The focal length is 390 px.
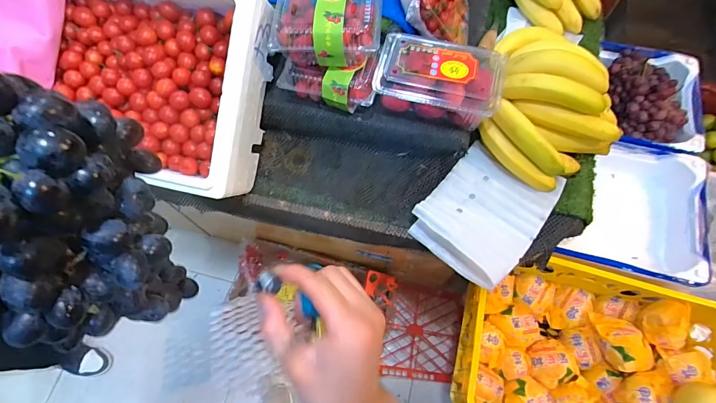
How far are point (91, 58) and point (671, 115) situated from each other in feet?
4.654

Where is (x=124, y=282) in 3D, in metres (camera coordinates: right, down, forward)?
(-0.136, 0.047, 0.224)

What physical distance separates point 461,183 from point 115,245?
1.623 ft

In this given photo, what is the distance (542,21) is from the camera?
0.704 metres

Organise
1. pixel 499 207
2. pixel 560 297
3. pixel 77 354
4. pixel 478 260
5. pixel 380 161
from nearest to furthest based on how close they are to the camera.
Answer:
1. pixel 478 260
2. pixel 499 207
3. pixel 380 161
4. pixel 560 297
5. pixel 77 354

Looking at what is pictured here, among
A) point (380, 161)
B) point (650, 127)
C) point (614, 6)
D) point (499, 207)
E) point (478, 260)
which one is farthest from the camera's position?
point (614, 6)

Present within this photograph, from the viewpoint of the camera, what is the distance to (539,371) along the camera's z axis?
0.930m

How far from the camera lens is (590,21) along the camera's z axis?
71.6 centimetres

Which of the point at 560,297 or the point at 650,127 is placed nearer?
the point at 560,297

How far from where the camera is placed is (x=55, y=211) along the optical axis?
19.1cm

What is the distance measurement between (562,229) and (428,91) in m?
0.289

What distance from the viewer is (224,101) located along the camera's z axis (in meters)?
0.531

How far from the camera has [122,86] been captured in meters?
0.575

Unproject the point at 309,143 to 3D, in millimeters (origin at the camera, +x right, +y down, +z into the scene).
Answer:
(-85, -101, 674)

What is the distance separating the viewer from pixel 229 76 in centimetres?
52.6

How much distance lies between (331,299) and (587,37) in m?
0.754

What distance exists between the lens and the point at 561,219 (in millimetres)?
583

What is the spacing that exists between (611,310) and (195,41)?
42.85 inches

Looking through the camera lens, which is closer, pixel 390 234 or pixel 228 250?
pixel 390 234

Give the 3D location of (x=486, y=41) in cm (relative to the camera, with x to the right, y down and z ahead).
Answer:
(21.9, -27.2, 65.4)

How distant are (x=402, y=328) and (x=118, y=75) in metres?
1.049

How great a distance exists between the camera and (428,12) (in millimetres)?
571

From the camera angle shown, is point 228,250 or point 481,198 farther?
point 228,250
